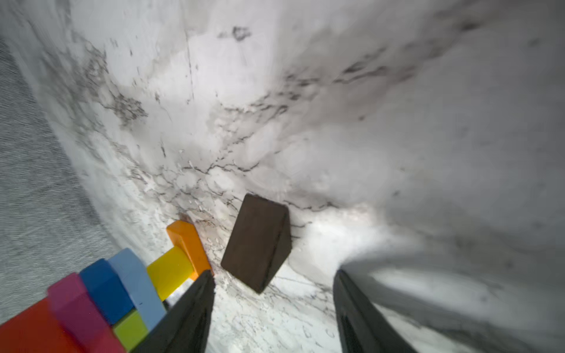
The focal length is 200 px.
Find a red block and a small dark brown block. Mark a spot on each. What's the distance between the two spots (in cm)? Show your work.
Red block: pixel (42, 331), depth ≈ 11.4 cm
Small dark brown block: pixel (257, 249), depth ≈ 9.7 cm
Offset in the image plane ≈ 13.7 cm
Depth offset = 11.4 - 9.7 = 1.7 cm
Straight-line distance = sqrt(offset in the image plane^2 + depth offset^2) = sqrt(13.7^2 + 1.7^2) = 13.8 cm
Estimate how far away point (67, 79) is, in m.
0.238
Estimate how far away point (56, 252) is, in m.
0.584
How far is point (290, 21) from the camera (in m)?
0.065
